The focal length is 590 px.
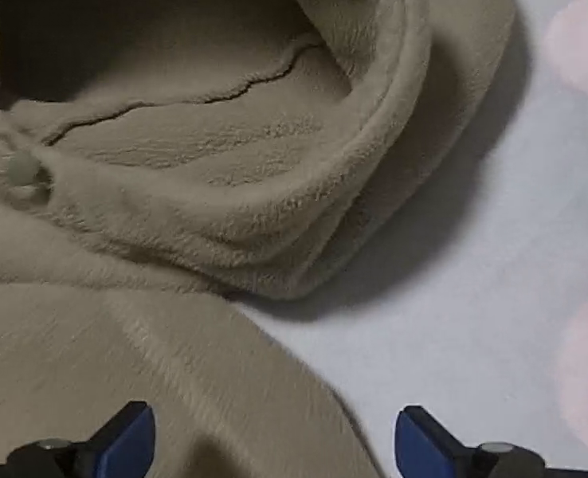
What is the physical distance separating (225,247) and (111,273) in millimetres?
53

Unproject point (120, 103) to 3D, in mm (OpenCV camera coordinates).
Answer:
(-76, -60, 250)

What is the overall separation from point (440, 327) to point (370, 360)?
0.028 metres

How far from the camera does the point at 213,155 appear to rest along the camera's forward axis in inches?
9.06

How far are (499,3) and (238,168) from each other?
0.122 meters

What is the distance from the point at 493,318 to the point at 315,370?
6.9 centimetres

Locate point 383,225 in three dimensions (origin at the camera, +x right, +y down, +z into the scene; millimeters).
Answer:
(36, -5, 234)

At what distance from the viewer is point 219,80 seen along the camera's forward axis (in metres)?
0.244

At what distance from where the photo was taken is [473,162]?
238 millimetres

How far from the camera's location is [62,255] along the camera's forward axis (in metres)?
0.219

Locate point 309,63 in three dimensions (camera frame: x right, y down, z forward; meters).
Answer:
(0.006, -0.072, 0.235)

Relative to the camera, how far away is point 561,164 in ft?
0.753

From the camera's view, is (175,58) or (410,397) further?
(175,58)

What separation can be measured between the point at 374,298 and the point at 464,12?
0.115m

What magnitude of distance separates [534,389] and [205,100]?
0.171 m

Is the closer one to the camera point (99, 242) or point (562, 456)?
point (562, 456)

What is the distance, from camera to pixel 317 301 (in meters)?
0.228

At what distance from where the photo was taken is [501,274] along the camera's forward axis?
21.2cm

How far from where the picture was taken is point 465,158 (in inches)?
9.40

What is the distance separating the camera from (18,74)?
0.267 meters

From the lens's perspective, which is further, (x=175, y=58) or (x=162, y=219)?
(x=175, y=58)
